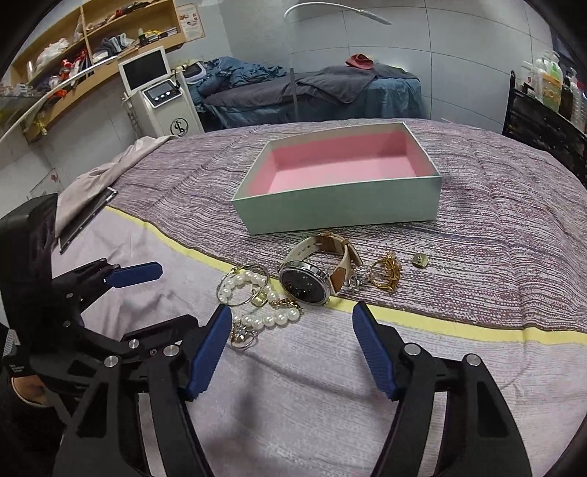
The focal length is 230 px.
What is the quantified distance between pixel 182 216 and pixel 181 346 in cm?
27.5

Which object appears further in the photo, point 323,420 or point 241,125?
point 241,125

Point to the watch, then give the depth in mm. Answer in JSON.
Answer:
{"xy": [304, 286], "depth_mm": 159}

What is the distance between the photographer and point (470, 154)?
23.5 centimetres

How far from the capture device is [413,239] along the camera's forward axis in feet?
0.595

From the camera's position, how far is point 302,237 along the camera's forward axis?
22.4 cm

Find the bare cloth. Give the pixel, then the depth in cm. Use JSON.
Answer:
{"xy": [312, 385], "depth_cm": 12.1}

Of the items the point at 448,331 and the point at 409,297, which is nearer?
the point at 448,331

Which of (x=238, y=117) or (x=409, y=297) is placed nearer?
(x=409, y=297)

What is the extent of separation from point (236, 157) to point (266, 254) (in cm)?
26.5

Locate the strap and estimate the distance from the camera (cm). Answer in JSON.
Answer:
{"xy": [346, 258], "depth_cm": 16.1}

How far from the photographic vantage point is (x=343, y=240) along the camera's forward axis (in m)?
0.176

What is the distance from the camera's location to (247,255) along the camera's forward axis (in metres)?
0.227

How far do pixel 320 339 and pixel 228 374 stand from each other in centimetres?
7.1

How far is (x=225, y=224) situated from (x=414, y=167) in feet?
0.812

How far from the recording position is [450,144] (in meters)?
0.261

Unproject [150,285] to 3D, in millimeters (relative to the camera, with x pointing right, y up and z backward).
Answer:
(-165, -44, -222)

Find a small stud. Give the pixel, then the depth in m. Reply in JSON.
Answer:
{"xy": [419, 261], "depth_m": 0.164}

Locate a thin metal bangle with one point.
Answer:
[240, 290]

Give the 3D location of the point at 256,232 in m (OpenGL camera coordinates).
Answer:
(-0.040, 0.016, -0.242)

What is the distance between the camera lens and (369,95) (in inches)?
26.91

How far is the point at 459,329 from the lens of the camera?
11.6 centimetres
